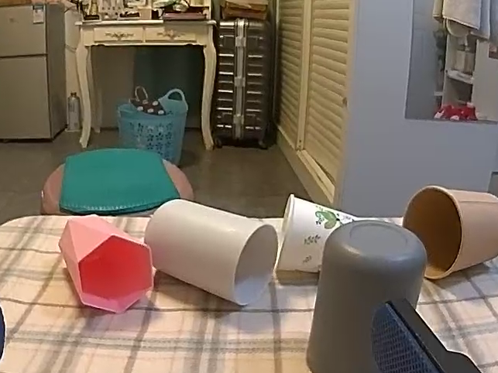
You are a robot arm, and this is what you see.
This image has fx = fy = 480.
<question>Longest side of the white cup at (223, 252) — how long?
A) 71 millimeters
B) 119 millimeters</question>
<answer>B</answer>
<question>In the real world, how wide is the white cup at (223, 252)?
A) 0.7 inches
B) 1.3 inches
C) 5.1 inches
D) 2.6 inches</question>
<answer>D</answer>
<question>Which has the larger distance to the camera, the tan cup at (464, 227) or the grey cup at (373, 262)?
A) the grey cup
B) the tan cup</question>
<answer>B</answer>
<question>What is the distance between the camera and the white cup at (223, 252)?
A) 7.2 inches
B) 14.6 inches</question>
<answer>B</answer>
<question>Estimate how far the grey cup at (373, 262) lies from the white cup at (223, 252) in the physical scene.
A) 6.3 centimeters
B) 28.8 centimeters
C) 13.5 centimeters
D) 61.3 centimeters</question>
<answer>C</answer>
